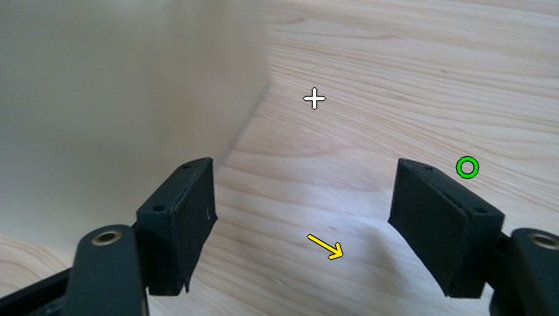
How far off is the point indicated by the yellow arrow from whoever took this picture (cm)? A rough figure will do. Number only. 11
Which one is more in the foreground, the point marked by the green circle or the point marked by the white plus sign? point marked by the green circle
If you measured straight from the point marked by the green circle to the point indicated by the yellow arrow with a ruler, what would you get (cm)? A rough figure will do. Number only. 7
